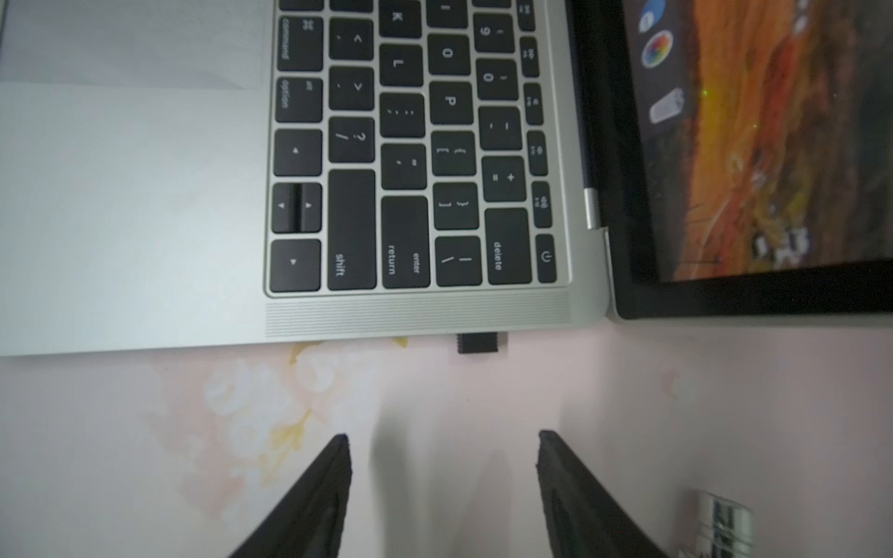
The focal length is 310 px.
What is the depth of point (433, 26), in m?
0.124
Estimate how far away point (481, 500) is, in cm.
11.3
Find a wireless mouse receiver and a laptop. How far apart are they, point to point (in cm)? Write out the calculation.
Wireless mouse receiver: at (476, 343), depth ~ 11.3 cm
Laptop: at (145, 217), depth ~ 10.5 cm
Gap across the image ~ 12.0 cm
Depth gap = 11.3 - 10.5 = 0.8 cm
Total distance = sqrt(gap across the image**2 + depth gap**2) = sqrt(12.0**2 + 0.8**2) = 12.0 cm
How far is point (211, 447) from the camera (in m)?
0.106
